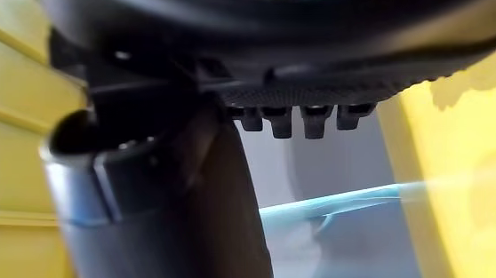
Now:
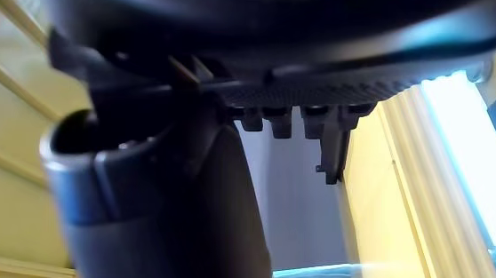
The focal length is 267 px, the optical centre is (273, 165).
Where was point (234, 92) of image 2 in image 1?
on the gripper
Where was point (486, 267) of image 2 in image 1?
out of view
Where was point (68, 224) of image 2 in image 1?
on the gripper
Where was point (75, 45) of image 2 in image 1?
on the gripper
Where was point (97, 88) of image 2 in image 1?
on the gripper
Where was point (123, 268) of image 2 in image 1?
on the gripper
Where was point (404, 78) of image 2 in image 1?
on the gripper
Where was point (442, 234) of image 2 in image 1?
out of view
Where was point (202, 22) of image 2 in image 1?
on the gripper
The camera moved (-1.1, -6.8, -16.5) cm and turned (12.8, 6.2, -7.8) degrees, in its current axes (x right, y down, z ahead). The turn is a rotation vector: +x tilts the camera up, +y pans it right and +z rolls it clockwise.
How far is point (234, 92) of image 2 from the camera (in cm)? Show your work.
In image 1: it moves with the camera, so can't triangulate
Estimated depth ≈ 6.6 cm
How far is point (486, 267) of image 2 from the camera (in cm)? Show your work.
In image 1: out of view, so can't triangulate
Estimated depth ≈ 17.9 cm
